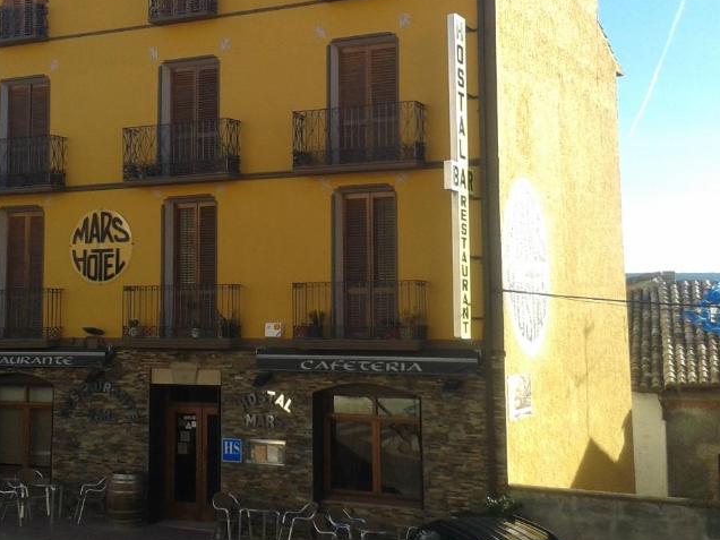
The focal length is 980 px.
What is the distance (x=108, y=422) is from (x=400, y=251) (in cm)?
668

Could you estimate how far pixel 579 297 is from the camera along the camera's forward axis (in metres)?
20.6

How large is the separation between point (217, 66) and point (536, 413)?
8690 millimetres

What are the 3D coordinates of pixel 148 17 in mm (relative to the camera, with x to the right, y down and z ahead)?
(-4114, -4927, 18768)

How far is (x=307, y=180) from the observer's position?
57.6ft

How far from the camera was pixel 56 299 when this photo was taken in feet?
63.5

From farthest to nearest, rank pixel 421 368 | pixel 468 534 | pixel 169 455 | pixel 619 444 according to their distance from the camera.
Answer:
pixel 619 444 > pixel 169 455 > pixel 421 368 > pixel 468 534

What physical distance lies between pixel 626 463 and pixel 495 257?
29.5 feet

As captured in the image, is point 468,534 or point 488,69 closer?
point 468,534

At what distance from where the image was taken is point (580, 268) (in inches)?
844

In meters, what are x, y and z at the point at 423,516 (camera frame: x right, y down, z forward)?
(1.03, 4.04, 16.47)

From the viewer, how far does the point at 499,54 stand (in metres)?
16.9

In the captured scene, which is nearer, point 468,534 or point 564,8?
point 468,534

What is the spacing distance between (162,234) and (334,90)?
431 cm

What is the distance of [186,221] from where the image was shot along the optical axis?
18748mm

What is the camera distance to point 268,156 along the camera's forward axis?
1790cm

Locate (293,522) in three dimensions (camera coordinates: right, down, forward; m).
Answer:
(-1.11, 4.18, 16.49)

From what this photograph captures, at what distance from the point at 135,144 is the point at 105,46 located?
7.32 ft

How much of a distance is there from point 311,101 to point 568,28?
6.68 m

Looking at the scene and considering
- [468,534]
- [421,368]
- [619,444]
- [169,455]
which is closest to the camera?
[468,534]

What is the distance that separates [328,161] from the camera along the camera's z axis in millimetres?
17206

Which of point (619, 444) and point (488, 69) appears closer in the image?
point (488, 69)

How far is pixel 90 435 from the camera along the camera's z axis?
18926 mm
